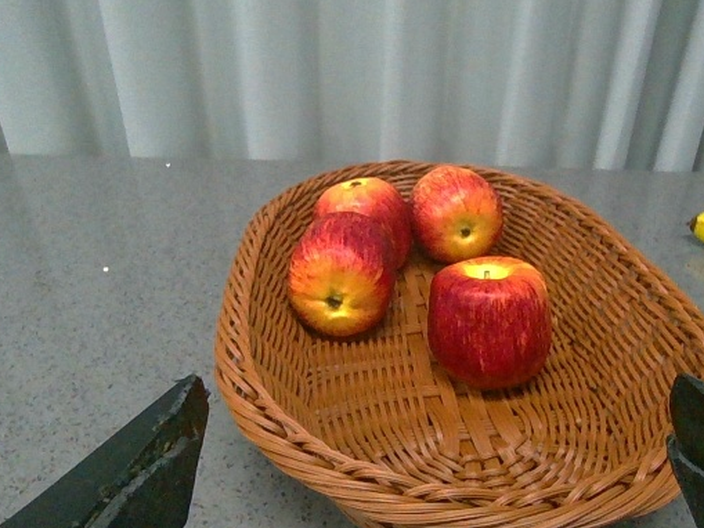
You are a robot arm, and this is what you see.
Estimate the real-world distance between the spot at column 379, row 203 and the spot at column 541, row 148.
A: 21.8 centimetres B: 65.4 centimetres C: 37.8 centimetres
C

If I'm looking through this camera, how far away is the spot at column 541, row 148?
A: 23.8 centimetres B: 14.2 centimetres C: 39.8 centimetres D: 66.5 centimetres
D

Along the viewing direction, how far away is the spot at column 10, row 116?
A: 67.9 centimetres B: 35.4 centimetres
A

